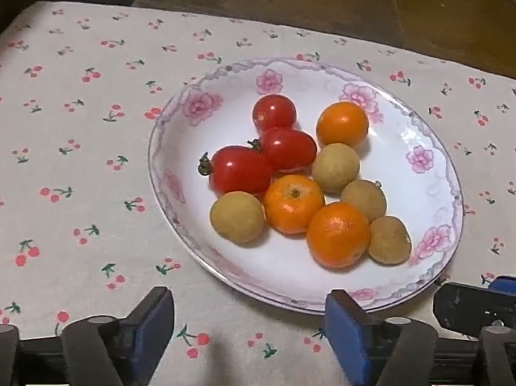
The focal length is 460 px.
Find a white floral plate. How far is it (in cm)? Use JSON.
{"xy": [207, 117], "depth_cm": 28.7}
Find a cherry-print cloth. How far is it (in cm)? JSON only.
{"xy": [19, 212], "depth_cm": 24.0}
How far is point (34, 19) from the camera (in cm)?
35.5
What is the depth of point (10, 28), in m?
0.344
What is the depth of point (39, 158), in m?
0.266
